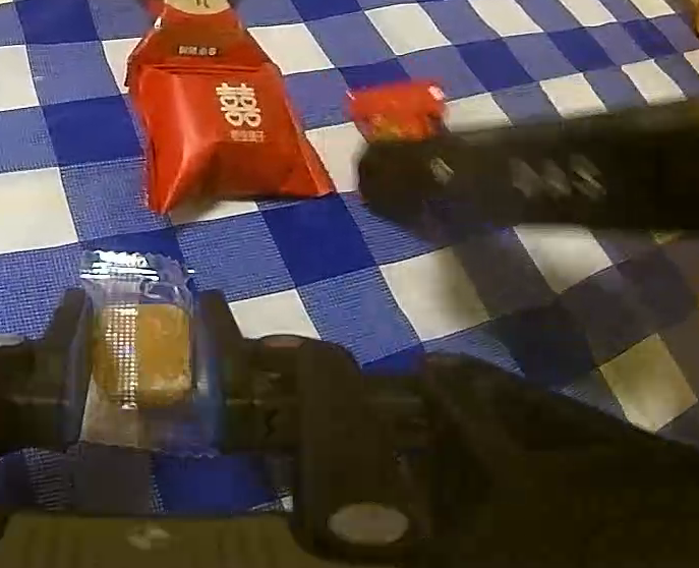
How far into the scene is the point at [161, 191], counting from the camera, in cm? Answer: 19.9cm.
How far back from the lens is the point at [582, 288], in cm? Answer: 24.5cm.
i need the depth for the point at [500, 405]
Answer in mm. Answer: 94mm.
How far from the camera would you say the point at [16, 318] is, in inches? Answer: 7.1in.
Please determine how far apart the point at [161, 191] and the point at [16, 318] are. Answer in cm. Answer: 5.2cm.
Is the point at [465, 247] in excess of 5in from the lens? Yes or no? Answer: Yes.
